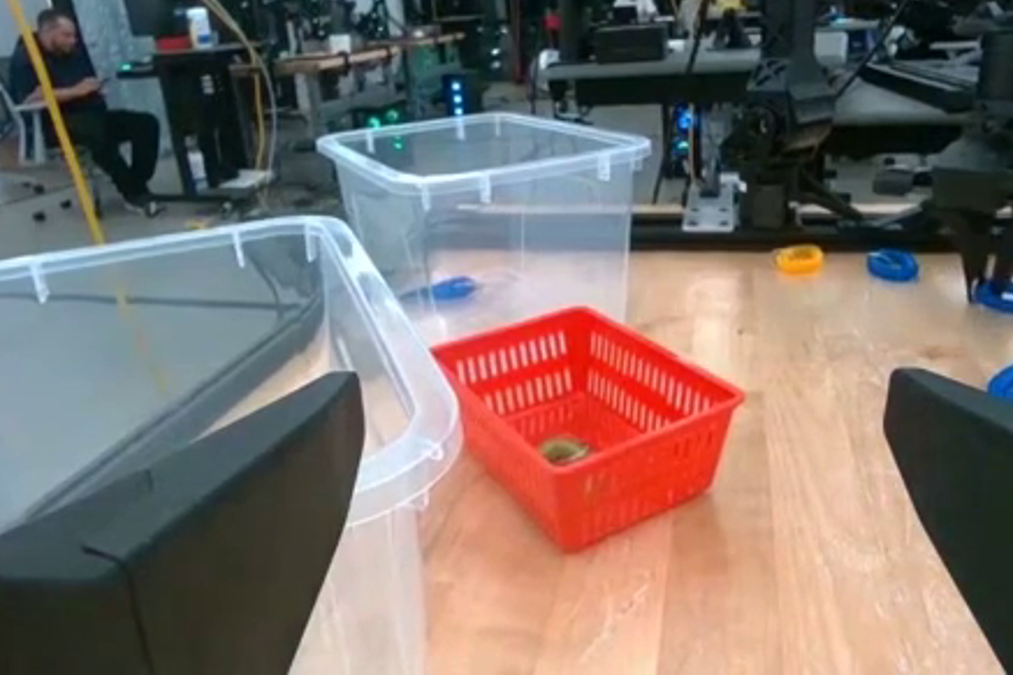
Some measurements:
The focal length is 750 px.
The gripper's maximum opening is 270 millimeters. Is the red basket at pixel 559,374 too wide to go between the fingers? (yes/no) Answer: No.
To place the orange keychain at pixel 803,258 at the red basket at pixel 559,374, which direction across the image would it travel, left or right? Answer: left
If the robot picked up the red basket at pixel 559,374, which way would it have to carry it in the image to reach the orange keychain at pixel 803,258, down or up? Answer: up
